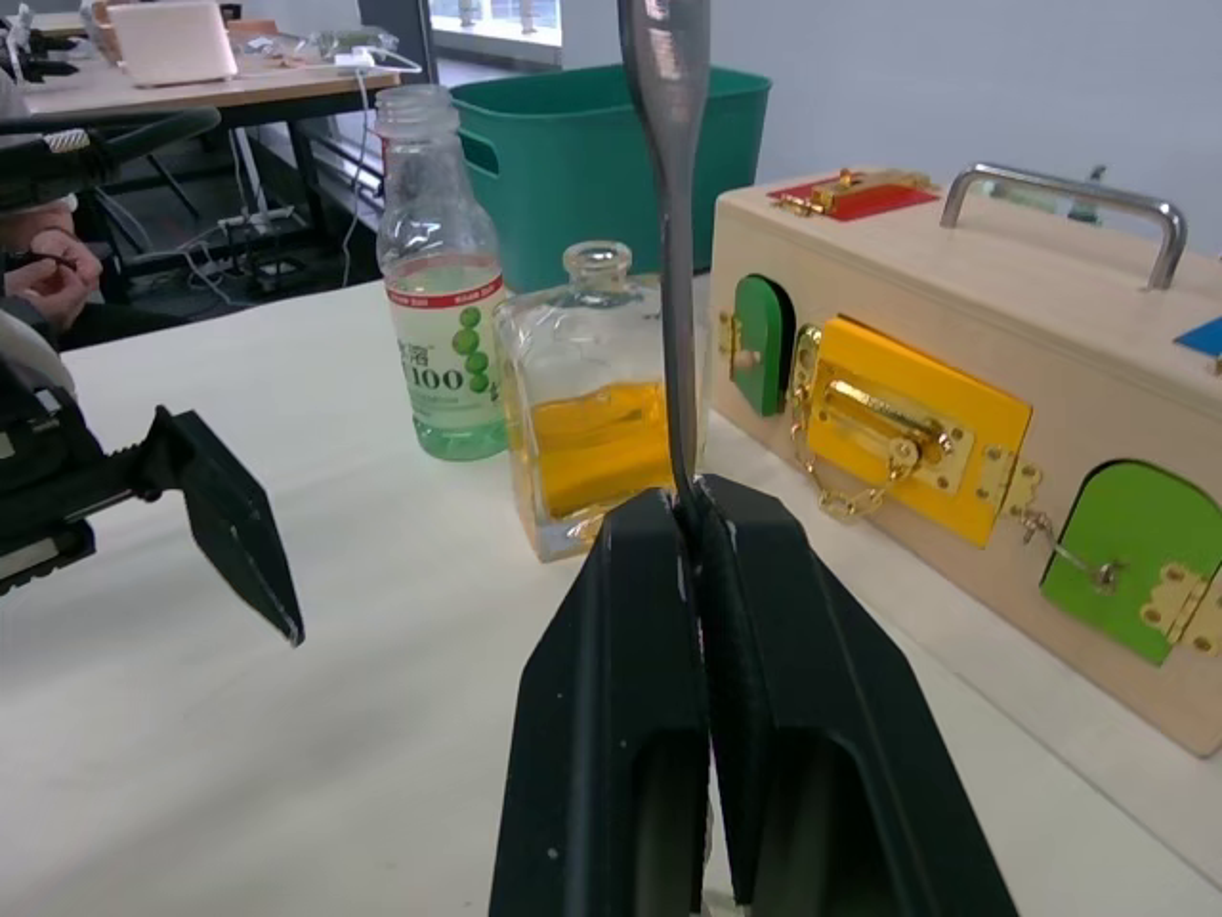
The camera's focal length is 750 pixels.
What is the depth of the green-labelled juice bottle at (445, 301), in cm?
40.1
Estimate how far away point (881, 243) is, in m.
0.357
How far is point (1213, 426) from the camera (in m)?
0.235
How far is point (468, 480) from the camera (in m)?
0.436
